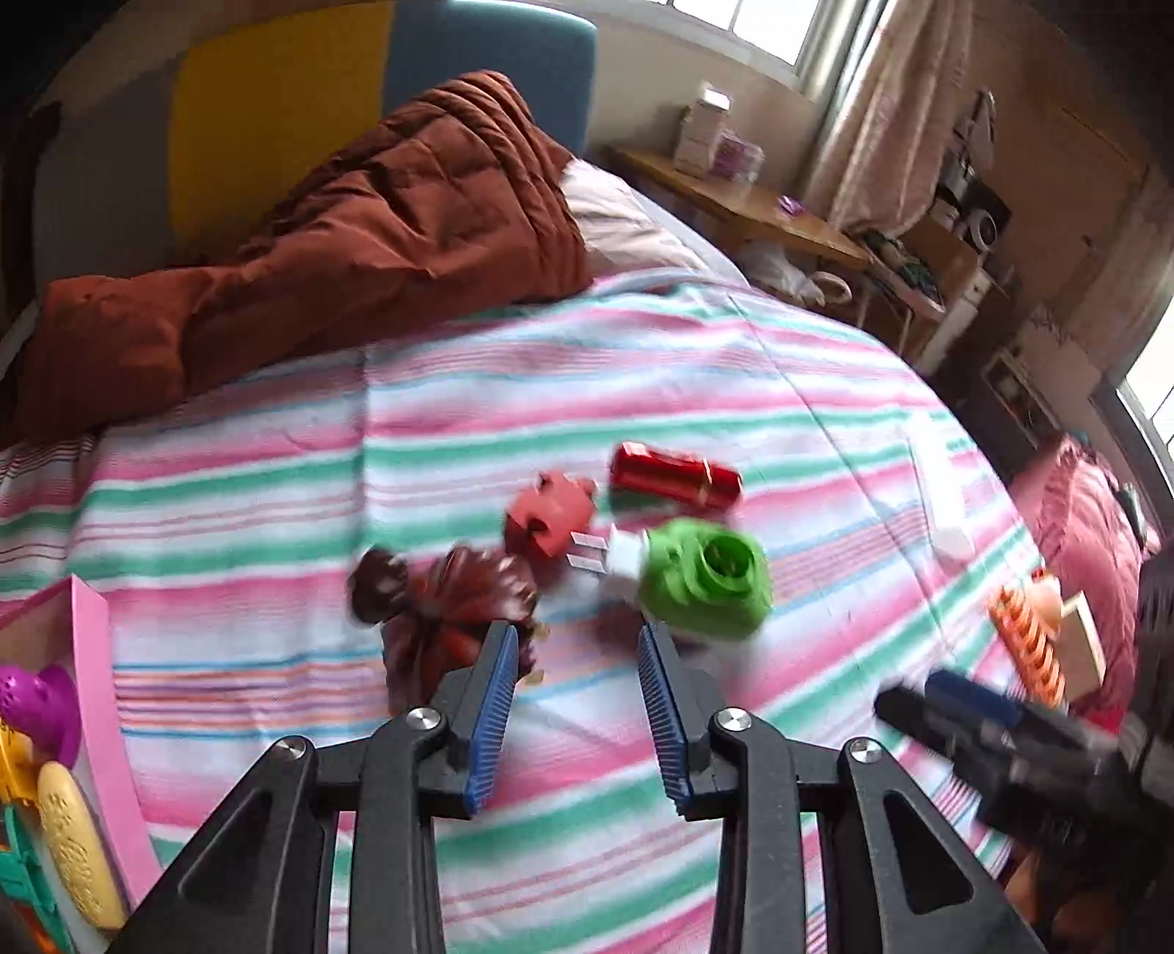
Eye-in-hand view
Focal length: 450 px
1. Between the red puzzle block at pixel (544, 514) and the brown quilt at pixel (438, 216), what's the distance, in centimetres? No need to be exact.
25
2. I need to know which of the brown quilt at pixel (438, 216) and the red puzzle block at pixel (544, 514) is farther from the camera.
brown quilt
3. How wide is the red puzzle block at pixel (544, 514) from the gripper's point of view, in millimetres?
39
